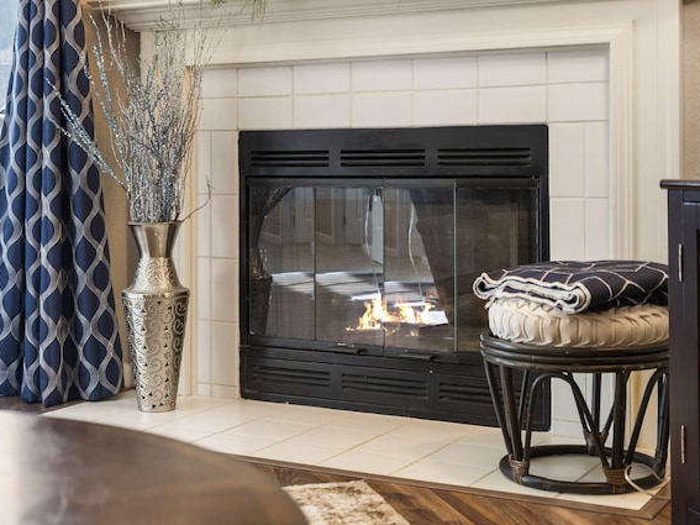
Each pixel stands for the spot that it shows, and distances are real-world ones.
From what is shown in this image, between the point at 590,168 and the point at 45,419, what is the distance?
7.99ft

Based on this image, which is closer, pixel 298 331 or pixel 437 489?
pixel 437 489

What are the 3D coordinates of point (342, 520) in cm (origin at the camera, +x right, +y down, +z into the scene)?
(-2, 58, 243)

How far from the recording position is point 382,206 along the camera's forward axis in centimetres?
348

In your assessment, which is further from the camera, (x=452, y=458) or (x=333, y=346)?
(x=333, y=346)

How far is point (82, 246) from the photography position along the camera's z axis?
3648 millimetres

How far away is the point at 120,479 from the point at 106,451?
70mm

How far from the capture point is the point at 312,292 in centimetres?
362

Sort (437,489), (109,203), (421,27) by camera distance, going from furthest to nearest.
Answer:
1. (109,203)
2. (421,27)
3. (437,489)

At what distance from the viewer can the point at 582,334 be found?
8.18ft

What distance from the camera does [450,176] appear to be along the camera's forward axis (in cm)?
335

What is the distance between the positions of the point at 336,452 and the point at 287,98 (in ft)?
4.10

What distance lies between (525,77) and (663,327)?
1014 millimetres

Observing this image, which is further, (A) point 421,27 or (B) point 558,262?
(A) point 421,27

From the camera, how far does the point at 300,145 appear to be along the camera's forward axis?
360 centimetres

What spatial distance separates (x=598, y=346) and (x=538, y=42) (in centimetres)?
107

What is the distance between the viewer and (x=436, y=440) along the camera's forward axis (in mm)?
3184

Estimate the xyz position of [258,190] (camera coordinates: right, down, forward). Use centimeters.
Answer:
(-32, -25, 370)

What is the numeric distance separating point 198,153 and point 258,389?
2.81 ft

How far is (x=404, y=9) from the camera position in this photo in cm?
334

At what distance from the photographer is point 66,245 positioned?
370 centimetres

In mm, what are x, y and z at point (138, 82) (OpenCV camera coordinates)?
(-714, -610, 3626)

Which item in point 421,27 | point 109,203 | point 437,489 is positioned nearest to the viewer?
point 437,489
